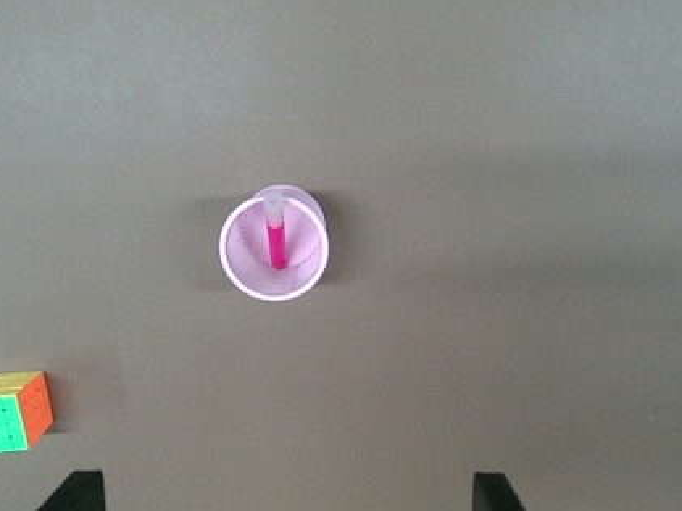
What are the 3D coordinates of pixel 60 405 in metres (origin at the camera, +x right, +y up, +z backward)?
(-0.297, -0.159, -0.648)

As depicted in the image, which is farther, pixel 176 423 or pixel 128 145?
pixel 176 423

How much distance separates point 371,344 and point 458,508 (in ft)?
0.71

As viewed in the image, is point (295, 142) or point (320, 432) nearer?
point (295, 142)

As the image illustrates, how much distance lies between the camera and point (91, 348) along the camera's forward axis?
0.63 meters

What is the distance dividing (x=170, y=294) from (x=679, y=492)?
588mm

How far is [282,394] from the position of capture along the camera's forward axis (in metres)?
0.65

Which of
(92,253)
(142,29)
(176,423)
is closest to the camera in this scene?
(142,29)

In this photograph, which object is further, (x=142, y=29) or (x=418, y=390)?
(x=418, y=390)

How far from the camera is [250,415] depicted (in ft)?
2.14

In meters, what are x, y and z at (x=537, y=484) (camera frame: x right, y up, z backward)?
(0.214, -0.250, -0.674)

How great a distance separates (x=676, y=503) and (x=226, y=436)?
498 millimetres

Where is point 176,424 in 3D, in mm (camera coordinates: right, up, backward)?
(-175, -180, -654)

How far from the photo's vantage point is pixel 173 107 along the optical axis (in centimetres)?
58.4

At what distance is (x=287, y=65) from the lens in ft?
1.89

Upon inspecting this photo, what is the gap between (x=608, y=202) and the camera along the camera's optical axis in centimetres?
60.9

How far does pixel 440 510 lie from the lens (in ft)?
2.23

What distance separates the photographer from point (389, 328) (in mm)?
633

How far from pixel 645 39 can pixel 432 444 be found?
44.5 cm

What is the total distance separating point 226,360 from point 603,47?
46.9 centimetres

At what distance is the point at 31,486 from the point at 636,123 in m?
0.73

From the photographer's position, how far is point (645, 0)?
1.866 feet

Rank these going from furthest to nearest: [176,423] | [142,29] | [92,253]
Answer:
[176,423]
[92,253]
[142,29]
